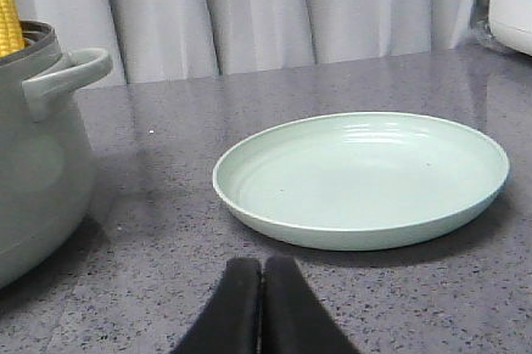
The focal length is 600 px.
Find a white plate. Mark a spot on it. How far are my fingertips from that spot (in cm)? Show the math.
Where the fingertips would meet: pixel (261, 303), depth ≈ 12.0 cm
White plate: pixel (362, 179), depth ≈ 44.3 cm
Ahead = object depth - fingertip depth = 44.3 - 12.0 = 32.3 cm
Right of the fingertips ≈ 7.4 cm
Down from the fingertips ≈ -1.0 cm
Straight-line distance = √(ahead² + right² + down²) = √(32.3² + 7.4² + (-1.0)²) = 33.2 cm
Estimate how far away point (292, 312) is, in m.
0.093
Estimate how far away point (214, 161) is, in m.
0.525
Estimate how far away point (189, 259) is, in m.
0.378
